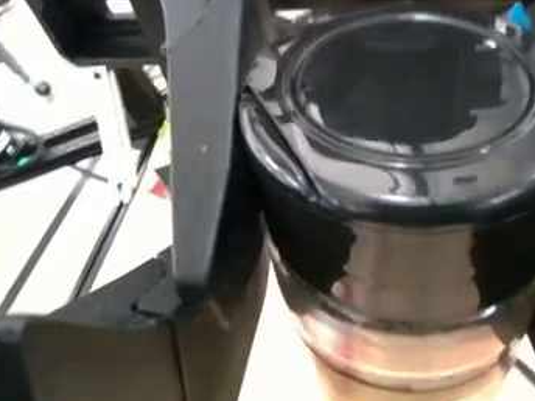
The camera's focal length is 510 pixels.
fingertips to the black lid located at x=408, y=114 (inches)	2.0
